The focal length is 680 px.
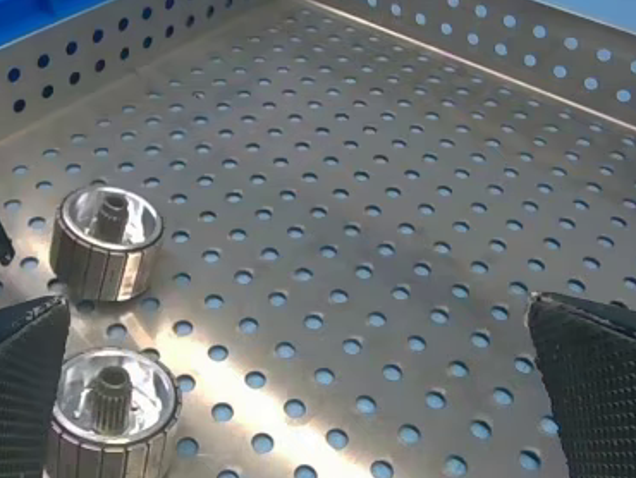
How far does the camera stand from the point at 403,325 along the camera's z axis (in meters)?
0.259

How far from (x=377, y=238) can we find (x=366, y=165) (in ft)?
0.159

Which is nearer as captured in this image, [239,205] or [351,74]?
[239,205]

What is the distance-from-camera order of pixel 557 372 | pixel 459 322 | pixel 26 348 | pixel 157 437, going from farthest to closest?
pixel 459 322 → pixel 157 437 → pixel 557 372 → pixel 26 348

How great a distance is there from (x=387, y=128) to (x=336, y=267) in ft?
0.341

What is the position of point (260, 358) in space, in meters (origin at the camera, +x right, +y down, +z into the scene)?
(-0.021, 0.042, 0.237)

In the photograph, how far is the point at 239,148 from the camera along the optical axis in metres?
0.319

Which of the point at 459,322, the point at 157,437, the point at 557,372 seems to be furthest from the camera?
the point at 459,322

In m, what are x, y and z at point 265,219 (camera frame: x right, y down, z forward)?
(-0.023, -0.009, 0.291)

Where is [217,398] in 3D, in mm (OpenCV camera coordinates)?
(-34, 53, 222)

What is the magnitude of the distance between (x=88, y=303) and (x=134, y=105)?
0.129 m

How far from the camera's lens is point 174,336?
237 millimetres

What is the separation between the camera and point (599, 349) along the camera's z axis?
0.089 metres

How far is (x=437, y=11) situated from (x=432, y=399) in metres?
0.251

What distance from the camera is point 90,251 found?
22.2 centimetres

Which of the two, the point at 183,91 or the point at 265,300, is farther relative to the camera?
the point at 183,91

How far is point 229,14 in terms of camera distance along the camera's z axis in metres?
0.403

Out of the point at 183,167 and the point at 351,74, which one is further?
the point at 351,74

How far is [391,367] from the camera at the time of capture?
0.246 m

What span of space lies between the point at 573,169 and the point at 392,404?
17.8cm

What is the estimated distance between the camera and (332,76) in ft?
1.241

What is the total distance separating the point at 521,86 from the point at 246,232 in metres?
0.205

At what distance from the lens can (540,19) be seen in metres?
0.385
